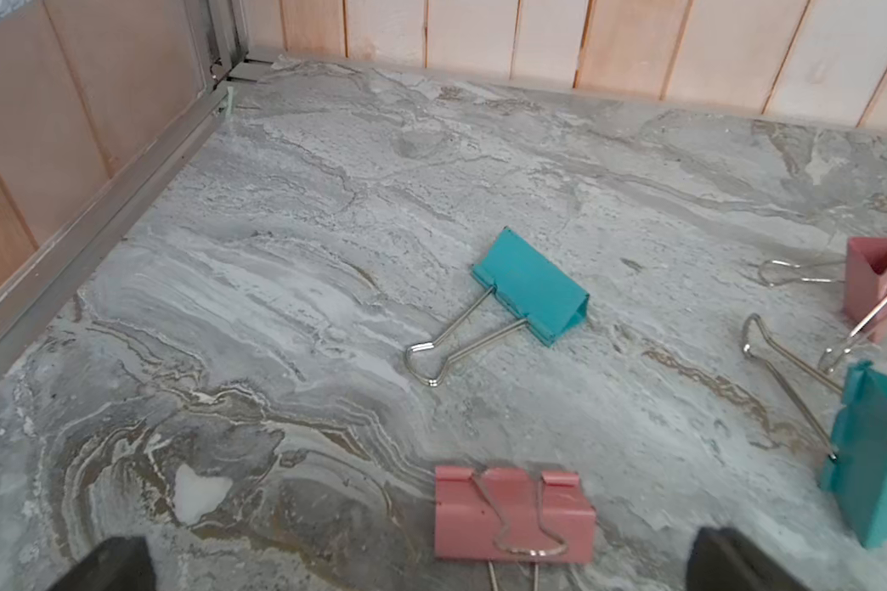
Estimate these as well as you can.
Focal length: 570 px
the teal binder clip at (516, 274) lateral side	Right
L/R offset to the pink clip at (505, 515)	Right 1.1 in
tool tip to the pink clip at (505, 515) along axis	2.5 in
